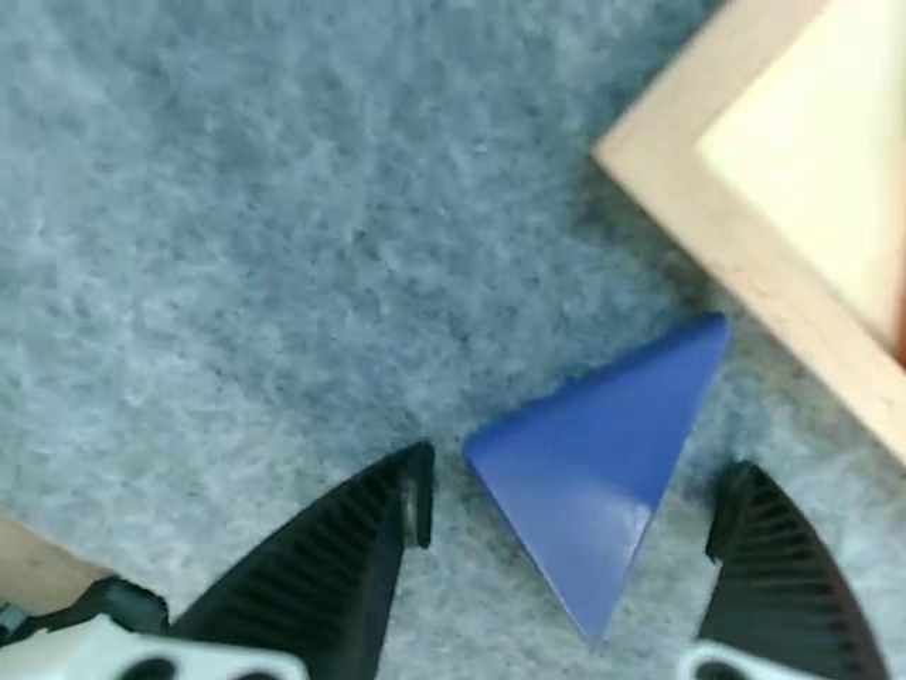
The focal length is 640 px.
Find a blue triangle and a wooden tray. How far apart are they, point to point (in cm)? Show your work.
Blue triangle: at (574, 466), depth ≈ 10.6 cm
Wooden tray: at (762, 149), depth ≈ 9.5 cm
Offset in the image plane ≈ 5.6 cm
Depth offset = 10.6 − 9.5 = 1.1 cm
Straight-line distance = √(offset in the image plane² + depth offset²) = √(5.6² + 1.1²) = 5.7 cm
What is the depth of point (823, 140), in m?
0.094
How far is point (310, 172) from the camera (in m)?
0.101
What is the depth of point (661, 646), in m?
0.127
